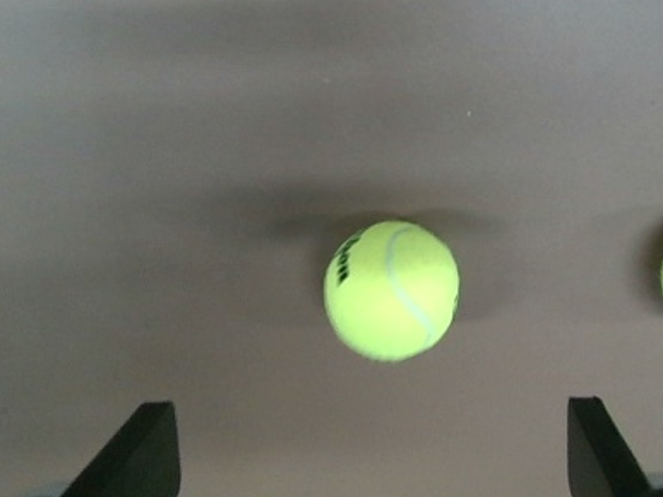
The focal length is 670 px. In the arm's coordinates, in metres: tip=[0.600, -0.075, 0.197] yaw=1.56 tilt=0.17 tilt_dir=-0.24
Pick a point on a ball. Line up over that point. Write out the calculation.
Ball: at (391, 278)
Going straight down, the gripper lands at: (406, 180)
Error right in the picture ~ -0.005 m
Error up in the picture ~ -0.029 m
Picture right, in the arm's axes = (cos(yaw), sin(yaw)) = (cos(1.56), sin(1.56)) = (0.011, 1.000)
Picture up, in the arm's axes = (-sin(yaw), cos(yaw)) = (-1.000, 0.011)
Move = error right * picture right + error up * picture up = -0.005 * (0.011, 1.000) + (-0.029) * (-1.000, 0.011) = (0.029, -0.005) m
New position = tip + move = (0.600, -0.075) + (0.029, -0.005) = (0.629, -0.080) m
Length of the move = sqrt(0.029**2 + (-0.005)**2) = 0.029 m
Lined up to begin with (within 0.02 m)? 0.029 >= 0.02, so no
